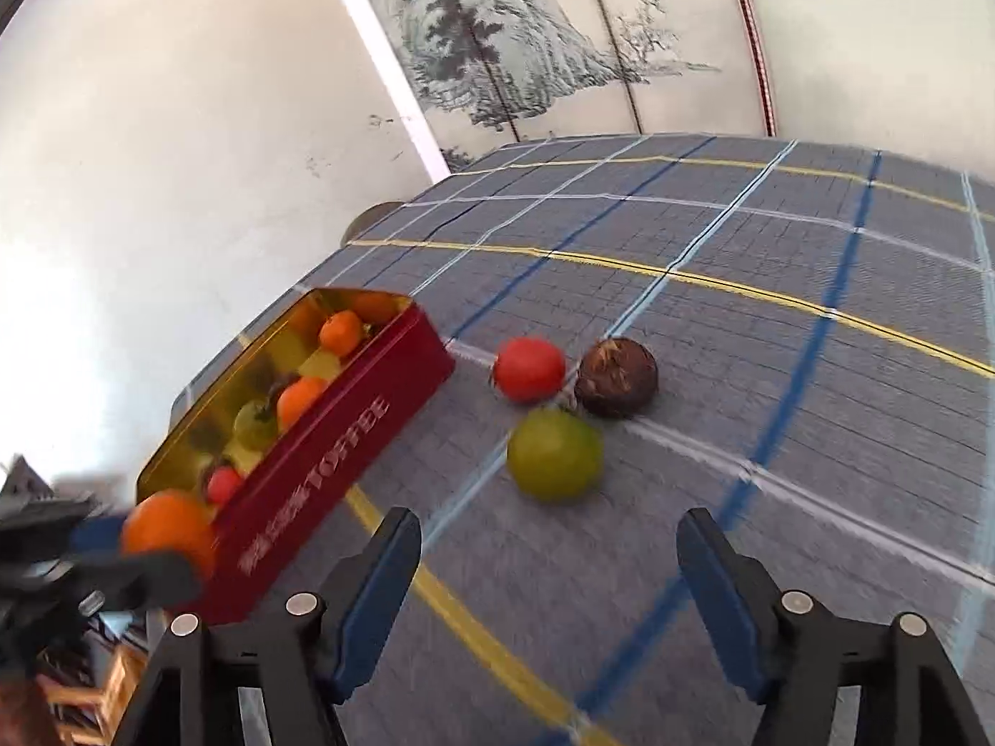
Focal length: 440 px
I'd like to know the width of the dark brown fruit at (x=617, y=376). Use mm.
about 36 millimetres
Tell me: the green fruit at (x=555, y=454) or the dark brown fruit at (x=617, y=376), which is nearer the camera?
the green fruit
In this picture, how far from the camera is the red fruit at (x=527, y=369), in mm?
about 204 millimetres
